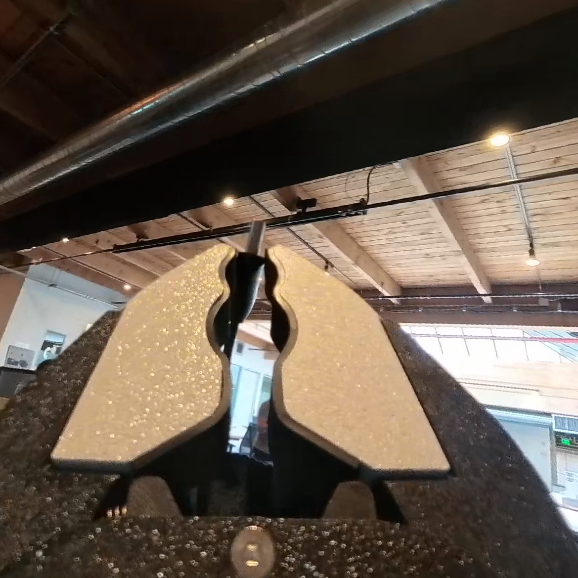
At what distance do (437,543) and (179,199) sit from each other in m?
2.78

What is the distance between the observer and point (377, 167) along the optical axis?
11.965ft

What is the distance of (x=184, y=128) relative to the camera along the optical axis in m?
2.70

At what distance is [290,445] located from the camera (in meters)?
0.07

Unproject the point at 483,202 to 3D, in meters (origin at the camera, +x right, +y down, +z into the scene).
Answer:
(1.816, -0.849, 3.991)

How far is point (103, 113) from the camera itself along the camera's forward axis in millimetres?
3395

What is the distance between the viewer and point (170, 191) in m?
2.74

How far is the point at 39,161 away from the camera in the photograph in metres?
2.99

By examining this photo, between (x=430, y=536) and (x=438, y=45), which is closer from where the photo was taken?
(x=430, y=536)

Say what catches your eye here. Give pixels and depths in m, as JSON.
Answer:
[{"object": "black usb plug", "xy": [245, 287], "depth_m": 0.127}]

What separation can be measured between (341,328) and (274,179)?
220.6cm

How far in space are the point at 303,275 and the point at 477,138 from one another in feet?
6.05

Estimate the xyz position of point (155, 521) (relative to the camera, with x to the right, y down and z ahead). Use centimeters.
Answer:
(-1.8, 3.1, 5.2)

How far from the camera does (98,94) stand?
316.8 cm

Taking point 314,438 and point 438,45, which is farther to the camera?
point 438,45

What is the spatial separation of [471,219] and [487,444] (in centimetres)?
466.4

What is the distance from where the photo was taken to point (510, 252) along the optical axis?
15.913 feet
